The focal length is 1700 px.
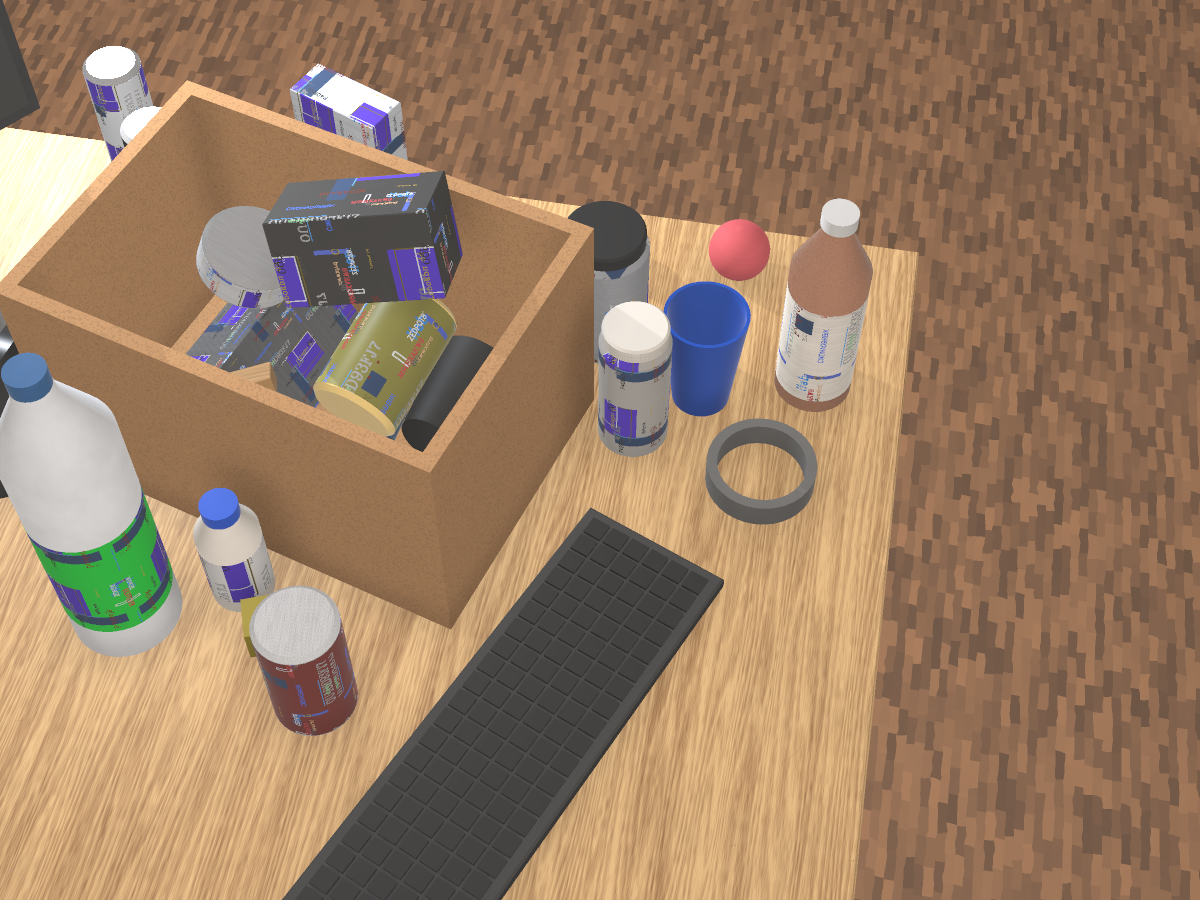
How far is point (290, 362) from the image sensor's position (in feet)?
4.701

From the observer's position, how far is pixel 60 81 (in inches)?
122.63

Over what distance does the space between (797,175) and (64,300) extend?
6.023 ft

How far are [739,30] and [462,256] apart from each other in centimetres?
193.6

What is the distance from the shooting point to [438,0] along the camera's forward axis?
3251mm

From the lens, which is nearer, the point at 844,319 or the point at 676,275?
the point at 844,319

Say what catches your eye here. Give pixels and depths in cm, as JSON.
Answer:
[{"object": "bottle", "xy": [824, 312], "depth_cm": 139.1}, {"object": "cup", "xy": [705, 324], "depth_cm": 147.8}]

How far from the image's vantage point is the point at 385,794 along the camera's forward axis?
126.8cm

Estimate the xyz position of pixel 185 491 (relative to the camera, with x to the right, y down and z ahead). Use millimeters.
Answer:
(-342, 34, 1403)

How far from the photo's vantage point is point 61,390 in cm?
115.4

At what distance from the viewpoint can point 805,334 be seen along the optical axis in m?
1.421

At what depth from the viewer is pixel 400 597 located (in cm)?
136.8

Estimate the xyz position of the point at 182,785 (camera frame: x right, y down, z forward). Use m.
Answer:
(-0.316, 0.254, 1.290)

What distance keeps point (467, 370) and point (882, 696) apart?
1.160m

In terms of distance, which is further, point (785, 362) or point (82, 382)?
point (785, 362)

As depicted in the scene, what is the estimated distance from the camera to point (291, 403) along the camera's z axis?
122.7cm

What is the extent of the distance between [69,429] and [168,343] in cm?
38.2

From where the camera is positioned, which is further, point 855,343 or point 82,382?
point 855,343
